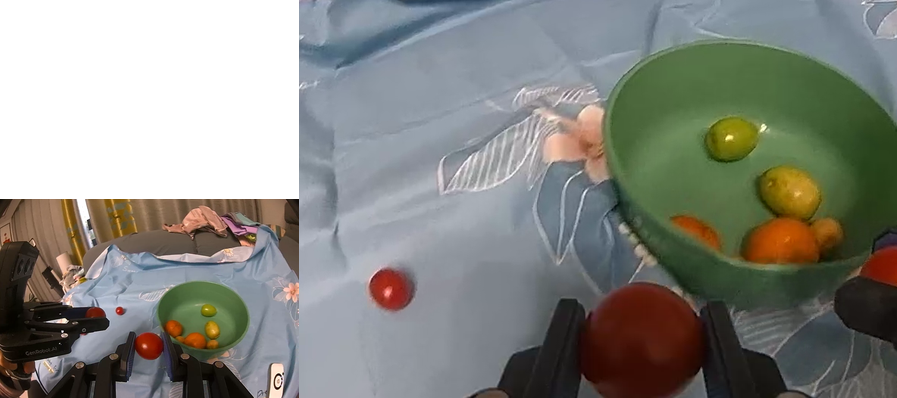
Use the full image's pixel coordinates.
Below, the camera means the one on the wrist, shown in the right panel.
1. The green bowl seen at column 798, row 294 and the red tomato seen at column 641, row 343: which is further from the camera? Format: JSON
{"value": "green bowl"}
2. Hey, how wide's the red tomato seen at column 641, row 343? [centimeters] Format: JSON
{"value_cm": 3}
